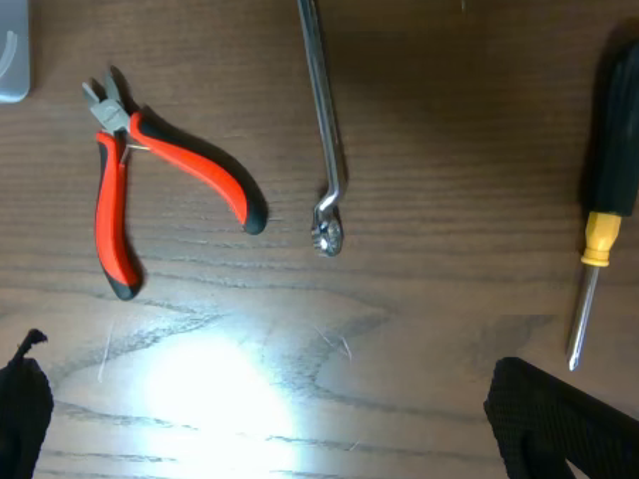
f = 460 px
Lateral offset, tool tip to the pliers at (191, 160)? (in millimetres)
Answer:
About 35 millimetres left, I think.
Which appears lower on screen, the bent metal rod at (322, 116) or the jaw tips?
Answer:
The jaw tips are lower in the photo.
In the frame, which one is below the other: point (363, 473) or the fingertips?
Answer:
In the frame, point (363, 473) is below the fingertips.
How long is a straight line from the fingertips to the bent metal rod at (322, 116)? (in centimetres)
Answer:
The gap is 15.2 centimetres.
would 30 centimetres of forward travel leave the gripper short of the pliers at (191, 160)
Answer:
no
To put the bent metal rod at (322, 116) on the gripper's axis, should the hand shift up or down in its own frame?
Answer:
The gripper should go up.
